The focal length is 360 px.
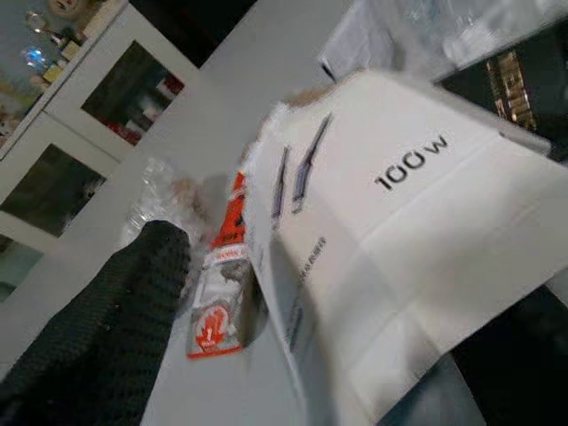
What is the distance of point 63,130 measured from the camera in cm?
96.4

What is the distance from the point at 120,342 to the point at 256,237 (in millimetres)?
89

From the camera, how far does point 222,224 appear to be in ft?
0.813

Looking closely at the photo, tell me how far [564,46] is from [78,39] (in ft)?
4.280

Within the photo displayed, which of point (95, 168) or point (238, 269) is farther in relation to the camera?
point (95, 168)

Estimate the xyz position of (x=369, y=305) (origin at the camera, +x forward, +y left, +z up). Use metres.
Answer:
(0.078, -0.019, -0.021)

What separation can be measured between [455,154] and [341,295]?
4.0 centimetres

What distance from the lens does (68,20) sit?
1.080m

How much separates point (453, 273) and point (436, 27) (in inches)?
5.70

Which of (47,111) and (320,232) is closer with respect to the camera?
(320,232)

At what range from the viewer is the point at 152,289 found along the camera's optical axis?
76 millimetres

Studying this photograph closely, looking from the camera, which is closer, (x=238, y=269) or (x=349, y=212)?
(x=349, y=212)

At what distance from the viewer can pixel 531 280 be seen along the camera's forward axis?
6.4 cm

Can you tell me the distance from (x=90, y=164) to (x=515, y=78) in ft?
3.573

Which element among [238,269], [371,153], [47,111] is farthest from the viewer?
[47,111]

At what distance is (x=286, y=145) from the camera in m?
0.140

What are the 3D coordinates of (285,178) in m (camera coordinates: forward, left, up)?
(0.130, -0.002, 0.011)

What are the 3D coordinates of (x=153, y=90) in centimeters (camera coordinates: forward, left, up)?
(102.0, 35.5, 33.4)

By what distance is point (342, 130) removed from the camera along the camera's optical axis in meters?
0.114

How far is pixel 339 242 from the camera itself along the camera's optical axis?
0.088 meters

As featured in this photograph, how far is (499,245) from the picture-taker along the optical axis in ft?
0.224

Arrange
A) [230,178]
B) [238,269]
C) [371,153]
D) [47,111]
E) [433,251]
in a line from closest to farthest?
[433,251]
[371,153]
[238,269]
[230,178]
[47,111]
